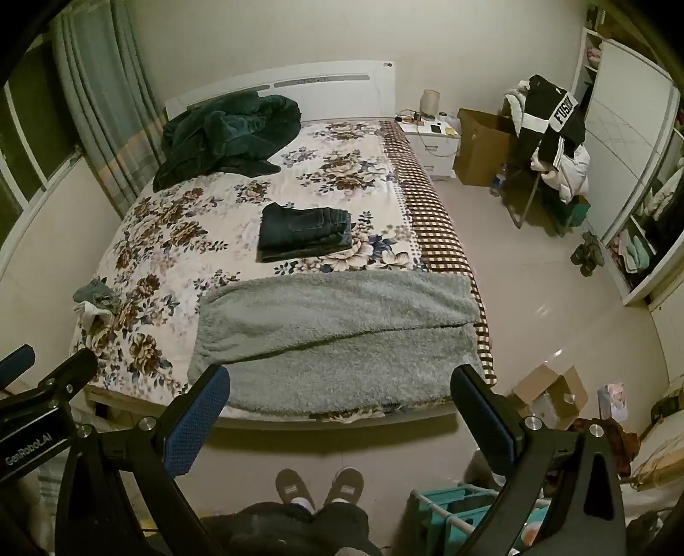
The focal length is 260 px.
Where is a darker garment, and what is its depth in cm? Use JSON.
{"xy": [290, 232], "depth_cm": 101.0}
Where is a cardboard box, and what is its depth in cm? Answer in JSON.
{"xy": [487, 136], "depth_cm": 167.0}
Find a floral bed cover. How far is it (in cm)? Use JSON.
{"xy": [186, 240], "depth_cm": 115.7}
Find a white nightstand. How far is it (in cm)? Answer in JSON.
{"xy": [435, 149], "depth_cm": 194.1}
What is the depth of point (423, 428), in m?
1.15
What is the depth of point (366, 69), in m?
1.52
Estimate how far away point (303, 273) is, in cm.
101.7
